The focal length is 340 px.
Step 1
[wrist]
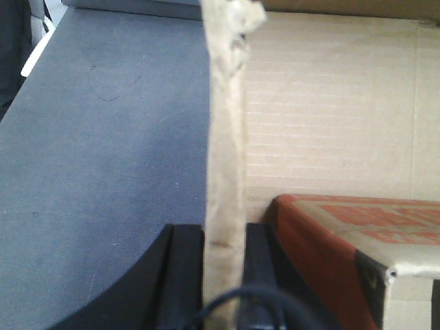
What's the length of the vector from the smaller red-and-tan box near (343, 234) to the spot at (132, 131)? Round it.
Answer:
The distance is about 53 centimetres.
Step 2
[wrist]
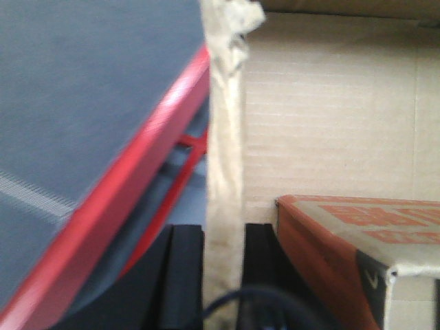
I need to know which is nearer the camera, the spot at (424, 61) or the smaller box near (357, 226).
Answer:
Going with the smaller box near (357, 226).
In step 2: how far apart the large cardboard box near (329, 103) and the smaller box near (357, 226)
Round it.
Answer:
Just about 12 centimetres.
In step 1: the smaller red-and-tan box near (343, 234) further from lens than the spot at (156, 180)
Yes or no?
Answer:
no
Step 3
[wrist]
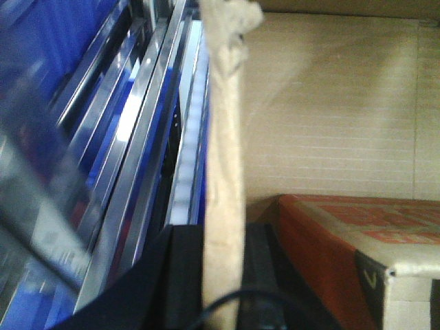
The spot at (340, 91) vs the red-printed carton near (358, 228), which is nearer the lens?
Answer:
The red-printed carton near (358, 228) is closer to the camera.
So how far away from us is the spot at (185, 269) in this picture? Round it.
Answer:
The depth is 9 centimetres.
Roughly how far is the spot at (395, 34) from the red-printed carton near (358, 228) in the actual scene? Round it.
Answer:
It comes to 18 centimetres.
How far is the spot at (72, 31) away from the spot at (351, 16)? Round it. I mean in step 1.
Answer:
Approximately 67 centimetres.
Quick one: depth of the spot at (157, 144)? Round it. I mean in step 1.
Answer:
The camera is 63 centimetres from the spot at (157, 144).
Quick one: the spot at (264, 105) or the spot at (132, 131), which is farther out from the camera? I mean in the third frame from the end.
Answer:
My answer is the spot at (132, 131).
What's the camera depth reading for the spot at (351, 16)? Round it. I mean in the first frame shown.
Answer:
Estimated at 28 centimetres.
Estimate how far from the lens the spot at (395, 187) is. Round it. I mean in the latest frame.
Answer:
Roughly 27 centimetres.
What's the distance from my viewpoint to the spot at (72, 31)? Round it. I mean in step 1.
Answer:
That's 77 centimetres.
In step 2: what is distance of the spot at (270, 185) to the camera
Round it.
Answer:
Close to 26 centimetres.
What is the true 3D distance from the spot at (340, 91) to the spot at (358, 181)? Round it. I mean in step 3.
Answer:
roughly 7 centimetres
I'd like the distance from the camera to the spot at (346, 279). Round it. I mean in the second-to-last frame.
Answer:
Approximately 14 centimetres.
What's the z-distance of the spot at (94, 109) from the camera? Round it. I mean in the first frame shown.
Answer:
Estimated at 66 centimetres.
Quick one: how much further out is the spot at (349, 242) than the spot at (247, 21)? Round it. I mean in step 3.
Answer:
Just about 9 centimetres.
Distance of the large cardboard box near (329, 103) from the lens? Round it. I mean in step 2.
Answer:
Looks like 27 centimetres.
